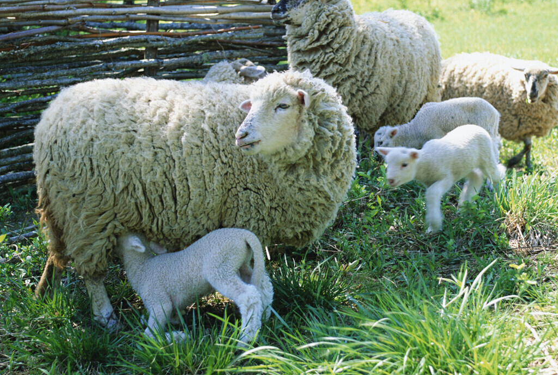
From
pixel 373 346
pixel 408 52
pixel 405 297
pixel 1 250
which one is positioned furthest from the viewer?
pixel 408 52

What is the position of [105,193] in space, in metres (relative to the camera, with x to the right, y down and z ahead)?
(-1.03, 0.04, 3.05)

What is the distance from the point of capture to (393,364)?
2.20m

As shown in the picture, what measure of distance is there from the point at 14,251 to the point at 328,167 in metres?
2.43

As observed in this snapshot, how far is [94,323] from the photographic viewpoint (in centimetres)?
316

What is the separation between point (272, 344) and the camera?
283 cm

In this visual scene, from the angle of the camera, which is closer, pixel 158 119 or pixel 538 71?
pixel 158 119

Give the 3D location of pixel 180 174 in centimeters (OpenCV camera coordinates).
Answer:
(-60, -8, 309)

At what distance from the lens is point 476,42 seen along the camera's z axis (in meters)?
11.8

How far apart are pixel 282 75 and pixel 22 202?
123 inches

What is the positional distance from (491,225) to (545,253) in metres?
0.43

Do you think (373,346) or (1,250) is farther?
(1,250)

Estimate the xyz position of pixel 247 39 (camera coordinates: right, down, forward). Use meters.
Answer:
(-0.34, -1.60, 5.50)

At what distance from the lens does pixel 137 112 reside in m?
3.15

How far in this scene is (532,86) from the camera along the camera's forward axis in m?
5.45

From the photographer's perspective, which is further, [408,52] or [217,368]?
[408,52]

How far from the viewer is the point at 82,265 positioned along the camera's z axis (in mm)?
3115

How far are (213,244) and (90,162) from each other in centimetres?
89

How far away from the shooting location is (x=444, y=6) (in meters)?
17.2

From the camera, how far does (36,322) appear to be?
3.07m

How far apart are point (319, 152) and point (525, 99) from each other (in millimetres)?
3656

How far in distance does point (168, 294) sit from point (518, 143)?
204 inches

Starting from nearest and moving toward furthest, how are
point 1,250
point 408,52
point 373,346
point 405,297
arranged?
point 373,346, point 405,297, point 1,250, point 408,52
